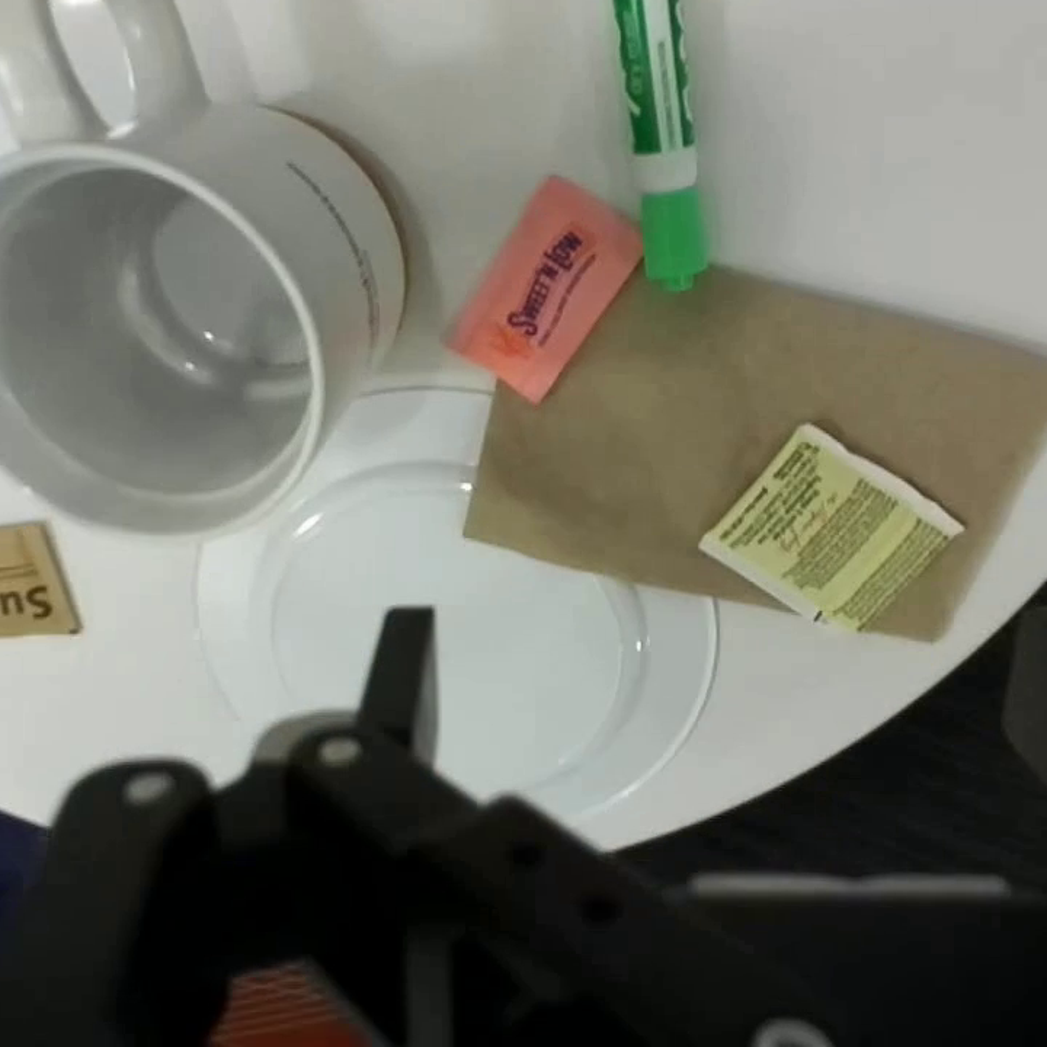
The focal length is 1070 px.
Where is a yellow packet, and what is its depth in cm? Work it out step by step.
Position in the image: (832, 528)
Edge pixels: (776, 598), (886, 472)
Apparent span = √((886 − 776)² + (598 − 472)²) = 167 px
True span ≈ 5.5 cm
Distance from the camera = focal length × true span / apparent span = 1070 × 5.5 / 167 = 35.2 cm
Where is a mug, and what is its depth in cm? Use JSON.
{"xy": [345, 240], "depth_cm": 24.6}
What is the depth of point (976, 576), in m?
0.356
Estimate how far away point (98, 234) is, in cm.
27.6
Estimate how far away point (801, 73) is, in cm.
28.9
